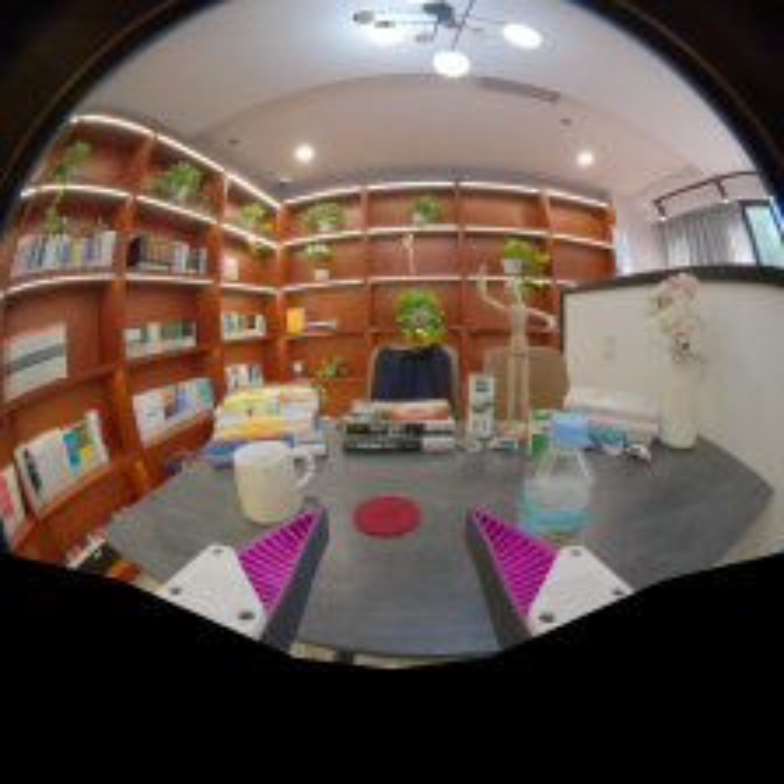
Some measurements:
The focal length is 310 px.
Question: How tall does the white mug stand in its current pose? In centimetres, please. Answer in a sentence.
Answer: It stands 8.6 cm high.

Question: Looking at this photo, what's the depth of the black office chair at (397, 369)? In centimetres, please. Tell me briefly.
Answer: Estimated at 122.2 cm.

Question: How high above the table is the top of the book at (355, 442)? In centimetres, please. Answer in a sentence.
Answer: Its top is 2.5 cm up.

